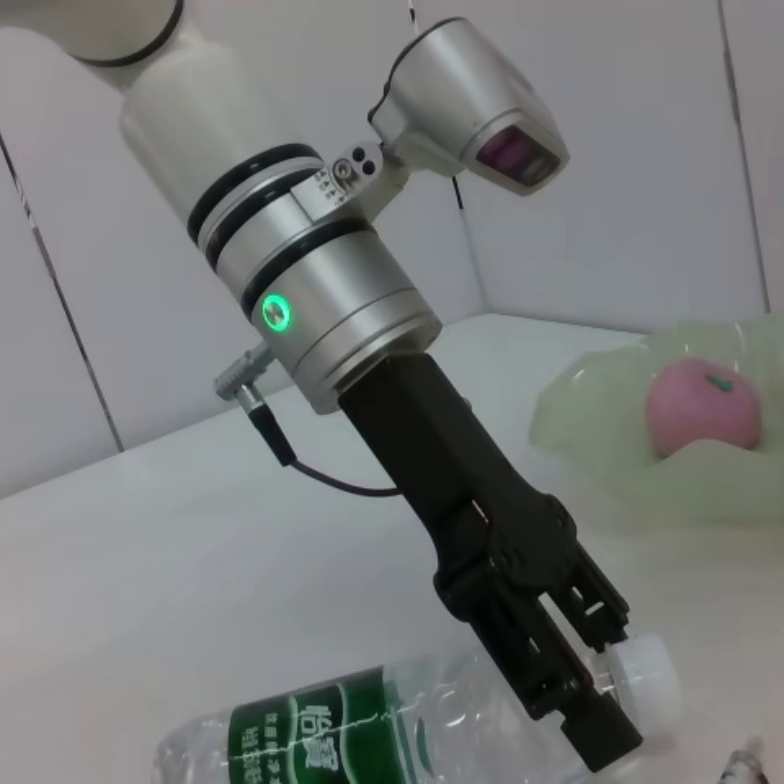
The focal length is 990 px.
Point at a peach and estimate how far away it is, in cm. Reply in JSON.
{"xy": [704, 409], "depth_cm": 54.6}
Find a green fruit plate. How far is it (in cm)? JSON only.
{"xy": [610, 443], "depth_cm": 58.5}
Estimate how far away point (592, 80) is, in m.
0.785
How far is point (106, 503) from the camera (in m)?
0.783
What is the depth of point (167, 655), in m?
0.518
